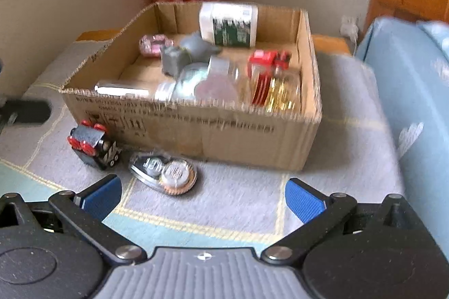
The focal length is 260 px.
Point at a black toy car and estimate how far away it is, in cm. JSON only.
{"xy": [93, 146], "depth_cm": 22.3}
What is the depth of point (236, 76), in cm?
24.0
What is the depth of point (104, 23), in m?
0.673
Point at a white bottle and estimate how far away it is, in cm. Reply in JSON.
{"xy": [228, 23], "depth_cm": 34.4}
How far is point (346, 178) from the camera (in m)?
0.231
